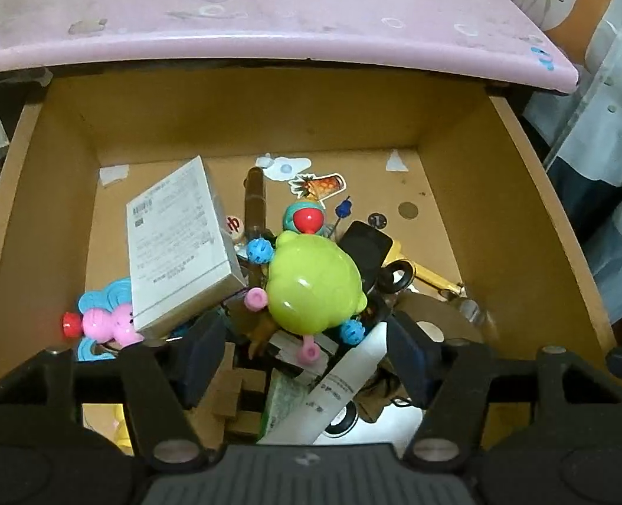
So how far away from us is the point at (367, 316) in this picture? No need to be exact.
Answer: From where the picture was taken, the point at (367, 316) is about 295 mm away.
Please tell me the depth of the point at (364, 131) as seen from the camera. No need to be exact.
Answer: The point at (364, 131) sits 434 mm from the camera.
In this picture, how far from the camera is the point at (257, 142)? No need to be exact.
Answer: Measured from the camera, the point at (257, 142) is 427 mm away.
How far does the camera sit from the point at (318, 378)? No need to be exact.
Answer: Seen from the camera, the point at (318, 378) lies at a depth of 265 mm.
distance from camera to the point at (323, 200)? No need to be exact.
Answer: The point at (323, 200) is at a depth of 426 mm.
Tell me the distance from the camera to the point at (323, 367). No need to be exact.
Answer: Measured from the camera, the point at (323, 367) is 265 mm away.
